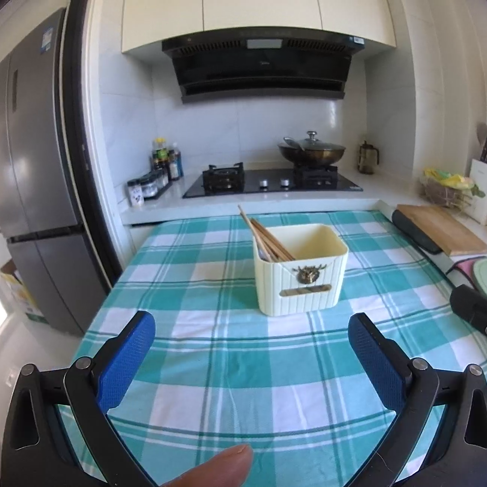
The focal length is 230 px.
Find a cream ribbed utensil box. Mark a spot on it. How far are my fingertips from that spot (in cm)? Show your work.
Where the fingertips would meet: pixel (249, 308), depth ≈ 13.1 cm
Cream ribbed utensil box: pixel (303, 284), depth ≈ 38.4 cm
Forward = object depth - fingertip depth = 38.4 - 13.1 = 25.3 cm
Right of the fingertips ≈ 9.1 cm
Down from the fingertips ≈ 2.8 cm
Distance = sqrt(forward^2 + right^2 + down^2) = sqrt(25.3^2 + 9.1^2 + 2.8^2) = 27.0 cm
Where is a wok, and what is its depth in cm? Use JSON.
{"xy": [309, 153], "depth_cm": 87.5}
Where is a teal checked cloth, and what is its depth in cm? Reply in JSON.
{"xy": [226, 374], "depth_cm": 31.9}
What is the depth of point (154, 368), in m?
0.324
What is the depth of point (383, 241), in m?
0.626
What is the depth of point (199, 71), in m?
0.861
